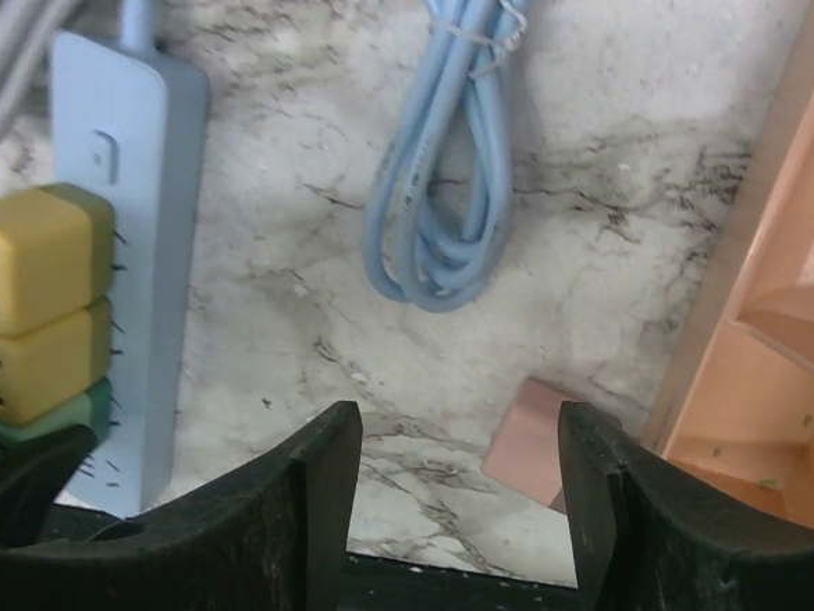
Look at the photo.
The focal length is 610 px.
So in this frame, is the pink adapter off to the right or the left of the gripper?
Right

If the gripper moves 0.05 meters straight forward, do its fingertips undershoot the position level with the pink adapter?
No

